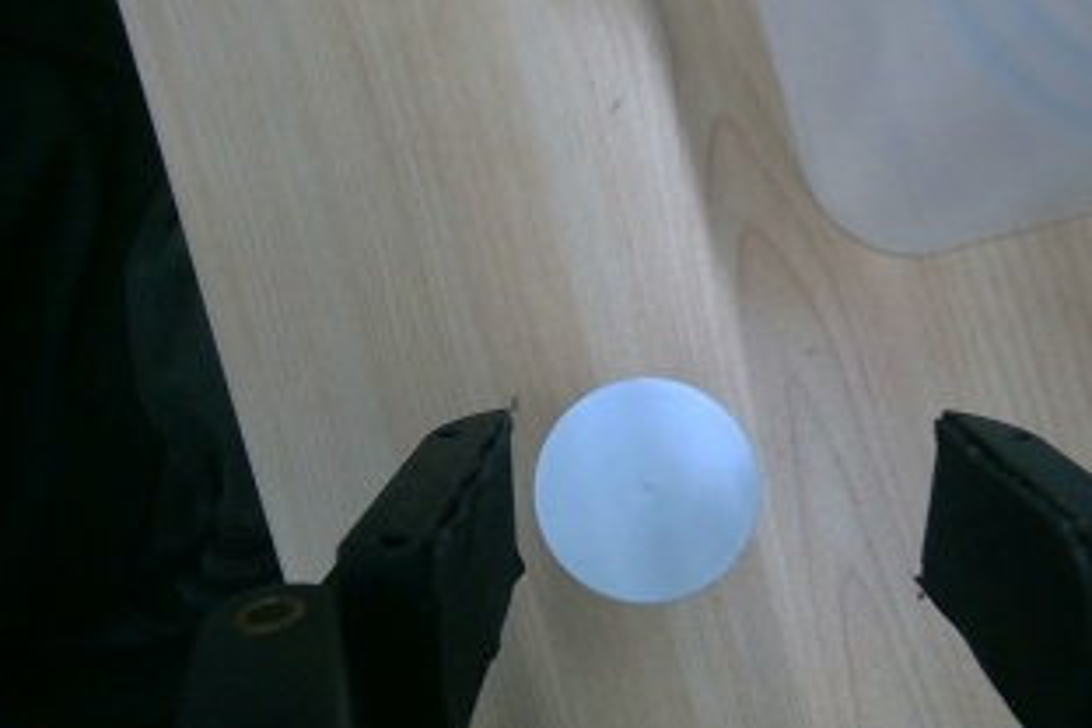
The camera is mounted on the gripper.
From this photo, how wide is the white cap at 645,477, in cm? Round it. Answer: 4 centimeters
